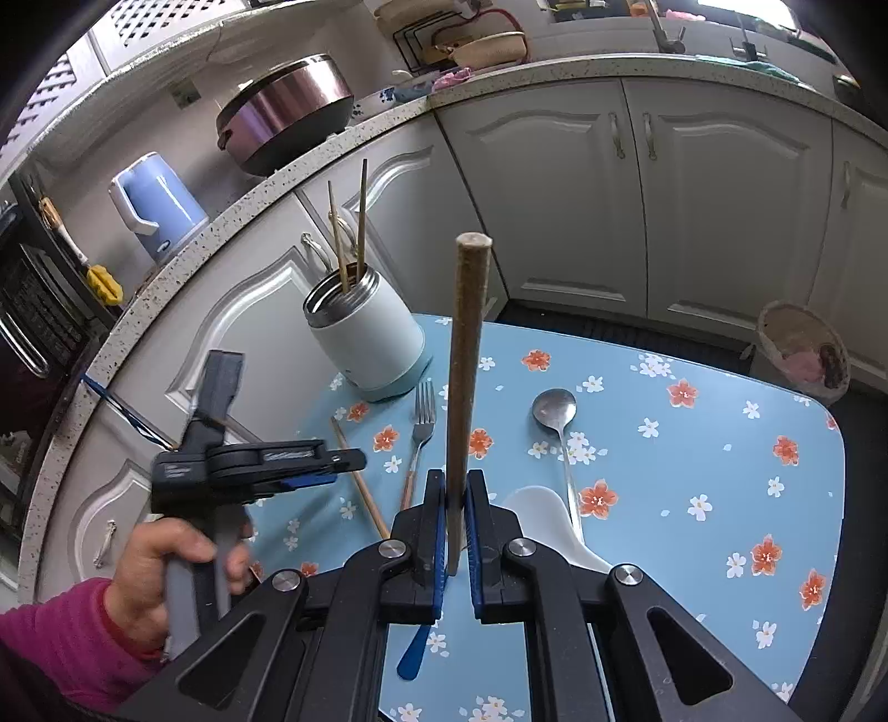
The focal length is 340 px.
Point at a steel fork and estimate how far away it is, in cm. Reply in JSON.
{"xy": [422, 423], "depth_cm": 33.7}
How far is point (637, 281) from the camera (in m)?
0.766
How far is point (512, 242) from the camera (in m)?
0.905
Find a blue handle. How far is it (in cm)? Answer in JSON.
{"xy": [414, 649], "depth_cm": 20.8}
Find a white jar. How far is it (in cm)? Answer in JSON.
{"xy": [367, 334], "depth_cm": 31.6}
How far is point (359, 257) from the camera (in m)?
0.318
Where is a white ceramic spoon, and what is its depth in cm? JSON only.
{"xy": [549, 516], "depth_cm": 22.9}
